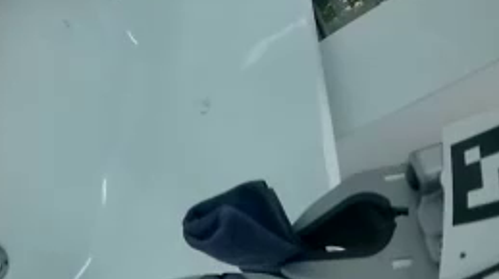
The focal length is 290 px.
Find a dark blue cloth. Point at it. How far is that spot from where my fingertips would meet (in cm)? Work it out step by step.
Where the fingertips would meet: at (242, 271), depth ~ 11.0 cm
Dark blue cloth: at (243, 226), depth ~ 20.3 cm
Forward = object depth - fingertip depth = 20.3 - 11.0 = 9.3 cm
Right of the fingertips ~ 0.7 cm
Down from the fingertips ~ 1.0 cm
Straight-line distance = sqrt(forward**2 + right**2 + down**2) = sqrt(9.3**2 + 0.7**2 + 1.0**2) = 9.4 cm
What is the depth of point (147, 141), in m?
0.58
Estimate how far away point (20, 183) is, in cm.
44.3
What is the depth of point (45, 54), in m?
0.56
